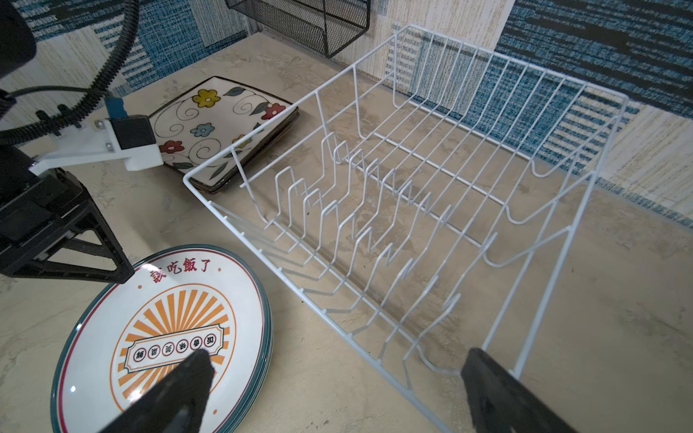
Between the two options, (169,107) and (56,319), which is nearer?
(56,319)

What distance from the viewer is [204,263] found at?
31.3cm

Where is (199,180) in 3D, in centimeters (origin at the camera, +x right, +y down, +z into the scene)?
(-20.9, -4.7, 36.3)

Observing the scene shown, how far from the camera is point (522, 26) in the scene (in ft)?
1.31

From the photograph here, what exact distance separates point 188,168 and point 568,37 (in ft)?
1.86

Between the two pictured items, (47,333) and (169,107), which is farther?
(169,107)

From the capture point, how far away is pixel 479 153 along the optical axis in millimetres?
460

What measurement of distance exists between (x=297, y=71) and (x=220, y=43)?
30.0cm

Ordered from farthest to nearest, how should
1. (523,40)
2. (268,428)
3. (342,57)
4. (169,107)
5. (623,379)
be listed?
(342,57) → (169,107) → (523,40) → (623,379) → (268,428)

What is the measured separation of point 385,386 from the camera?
10.71 inches

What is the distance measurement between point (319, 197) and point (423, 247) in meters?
0.17

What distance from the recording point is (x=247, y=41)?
67.8 cm

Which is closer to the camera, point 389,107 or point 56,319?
point 56,319

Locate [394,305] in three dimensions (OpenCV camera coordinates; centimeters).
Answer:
(5.7, 10.0, 31.7)

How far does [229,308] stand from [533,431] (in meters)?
0.29

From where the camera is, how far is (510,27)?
40.8 centimetres

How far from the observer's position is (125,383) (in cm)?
25.3

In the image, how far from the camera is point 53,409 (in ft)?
0.73

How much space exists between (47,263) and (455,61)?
586 mm

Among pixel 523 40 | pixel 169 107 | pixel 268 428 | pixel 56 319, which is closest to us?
pixel 268 428

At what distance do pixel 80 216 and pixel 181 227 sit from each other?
174mm

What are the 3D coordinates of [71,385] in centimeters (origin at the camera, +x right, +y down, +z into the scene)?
(-26.4, 15.2, 23.9)

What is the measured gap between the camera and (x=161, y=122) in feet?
1.44
